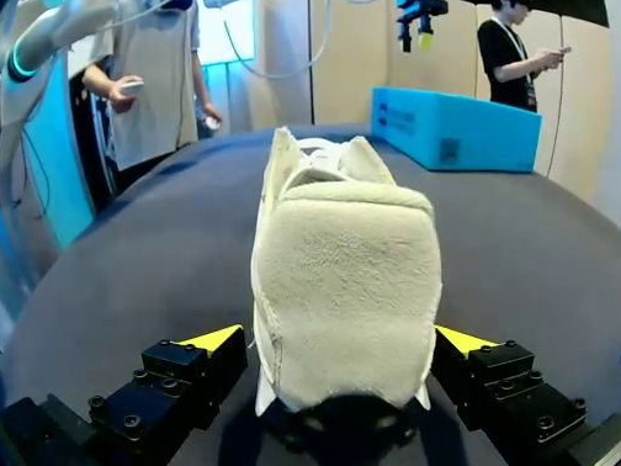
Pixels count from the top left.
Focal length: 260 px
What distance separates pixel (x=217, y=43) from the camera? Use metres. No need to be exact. 1.42 metres
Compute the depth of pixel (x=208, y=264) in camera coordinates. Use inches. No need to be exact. 9 inches
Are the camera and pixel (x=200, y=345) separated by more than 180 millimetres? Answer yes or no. no
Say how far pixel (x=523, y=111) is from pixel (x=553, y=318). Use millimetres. 452 millimetres
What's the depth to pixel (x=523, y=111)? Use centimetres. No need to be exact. 35 centimetres
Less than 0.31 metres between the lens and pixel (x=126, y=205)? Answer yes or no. no
